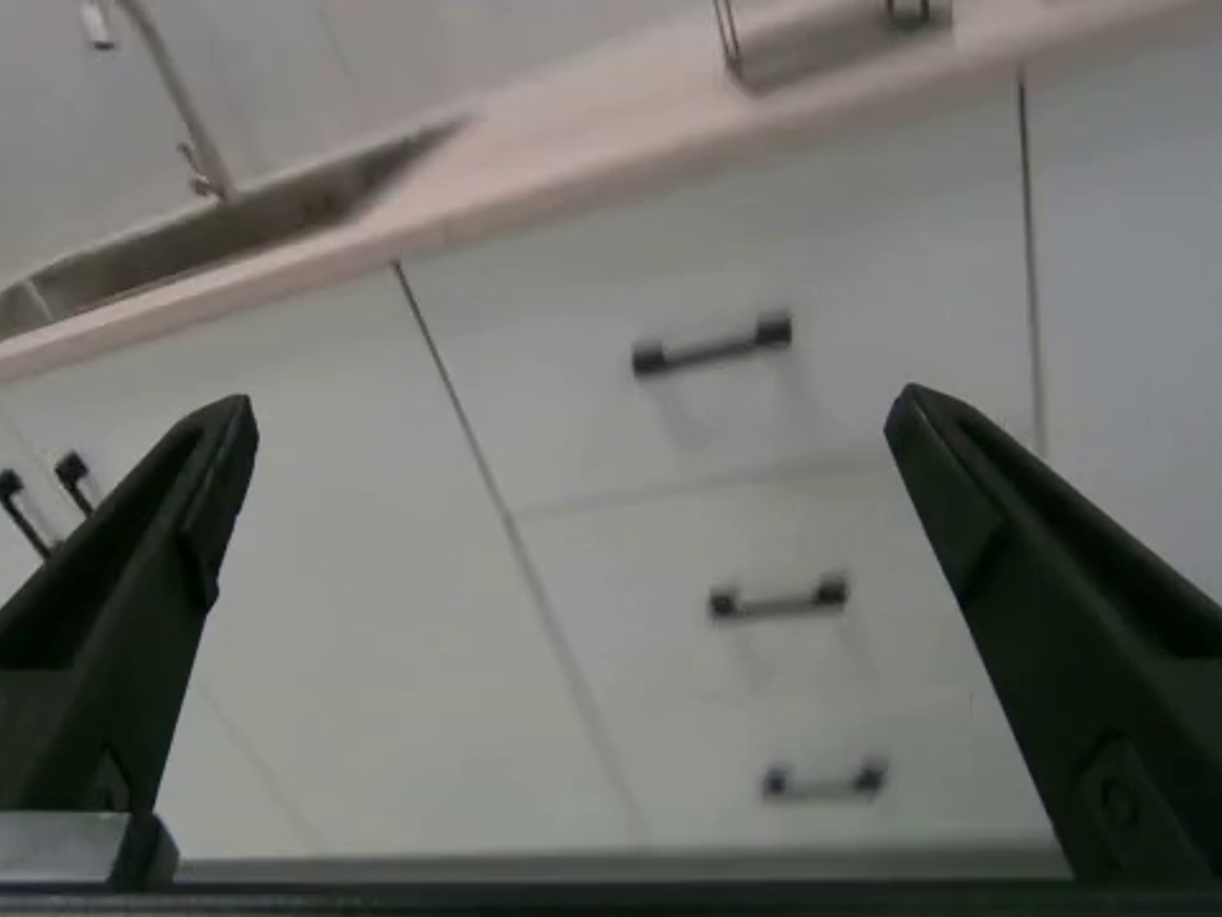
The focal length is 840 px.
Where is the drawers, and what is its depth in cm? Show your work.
Position in the image: (711, 350)
Opposite edges: (472, 419), (1021, 256)
Size in the image = √((1021 - 472)² + (419 - 256)²) = 573 px
Physical size ≈ 36.1 cm
Distance = focal length · physical size / size in the image = 840 · 36.1 / 573 = 52.9 cm
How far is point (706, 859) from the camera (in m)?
0.916
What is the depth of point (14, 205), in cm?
129.7
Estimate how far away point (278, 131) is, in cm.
112.4
